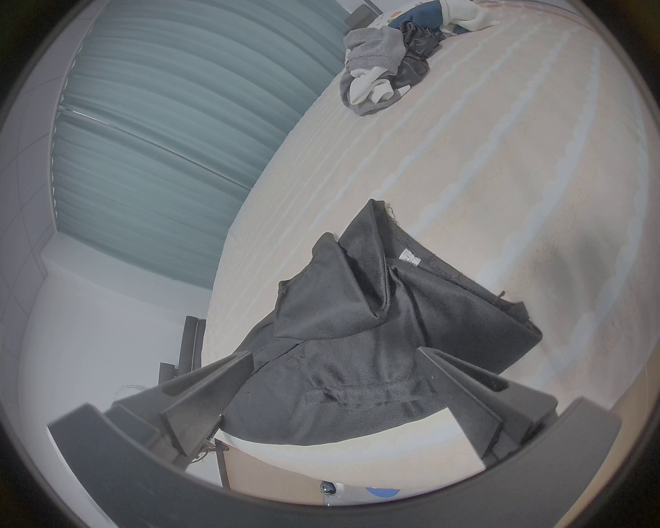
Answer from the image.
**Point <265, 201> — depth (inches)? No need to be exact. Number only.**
27

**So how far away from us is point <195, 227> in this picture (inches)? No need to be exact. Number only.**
62

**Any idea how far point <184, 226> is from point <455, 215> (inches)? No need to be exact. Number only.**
85

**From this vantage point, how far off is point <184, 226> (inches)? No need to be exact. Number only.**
60

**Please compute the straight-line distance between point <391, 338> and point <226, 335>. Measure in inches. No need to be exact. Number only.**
23

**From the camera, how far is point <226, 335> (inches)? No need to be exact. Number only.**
21

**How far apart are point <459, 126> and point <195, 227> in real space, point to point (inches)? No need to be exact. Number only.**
83

